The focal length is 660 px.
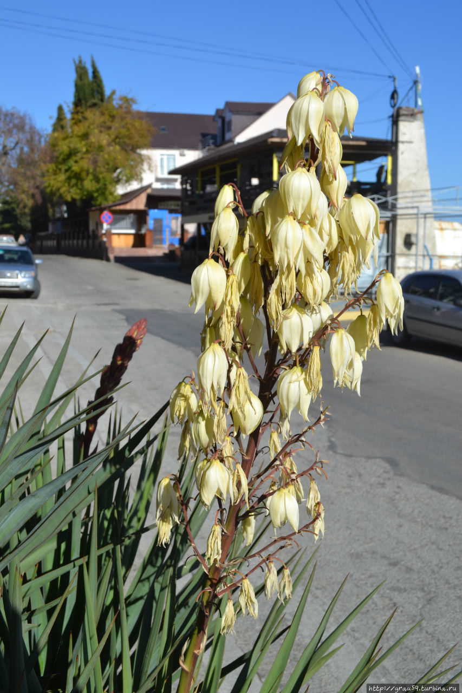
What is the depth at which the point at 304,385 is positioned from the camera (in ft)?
4.45

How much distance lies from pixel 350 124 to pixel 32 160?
207 ft

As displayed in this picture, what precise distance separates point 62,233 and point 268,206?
57.7 metres

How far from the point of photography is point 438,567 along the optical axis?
12.9ft

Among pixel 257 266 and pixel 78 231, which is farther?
pixel 78 231

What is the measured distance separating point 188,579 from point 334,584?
847 mm

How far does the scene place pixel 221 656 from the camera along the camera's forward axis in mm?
1626

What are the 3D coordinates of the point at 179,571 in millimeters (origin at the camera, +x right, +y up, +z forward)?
(-179, -784, 2285)

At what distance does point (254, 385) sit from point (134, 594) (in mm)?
7005

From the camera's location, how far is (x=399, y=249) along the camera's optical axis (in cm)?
2108

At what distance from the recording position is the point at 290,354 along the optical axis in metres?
1.44

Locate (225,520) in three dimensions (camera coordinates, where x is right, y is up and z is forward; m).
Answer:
(-0.01, -0.42, 1.58)

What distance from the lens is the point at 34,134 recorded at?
196ft

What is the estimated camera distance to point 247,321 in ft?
4.75

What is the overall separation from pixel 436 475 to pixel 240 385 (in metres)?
4.66

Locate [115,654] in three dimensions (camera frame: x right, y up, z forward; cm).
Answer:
(-27, -71, 151)

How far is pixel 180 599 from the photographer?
6.40 ft

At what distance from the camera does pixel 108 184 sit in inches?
1807

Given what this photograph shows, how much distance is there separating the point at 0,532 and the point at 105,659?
1.39 ft

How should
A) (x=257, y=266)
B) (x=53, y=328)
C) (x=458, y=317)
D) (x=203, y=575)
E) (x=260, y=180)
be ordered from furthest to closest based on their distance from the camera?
(x=260, y=180) → (x=53, y=328) → (x=458, y=317) → (x=203, y=575) → (x=257, y=266)

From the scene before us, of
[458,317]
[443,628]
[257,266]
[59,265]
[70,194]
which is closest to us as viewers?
[257,266]

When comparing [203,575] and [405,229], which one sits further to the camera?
[405,229]
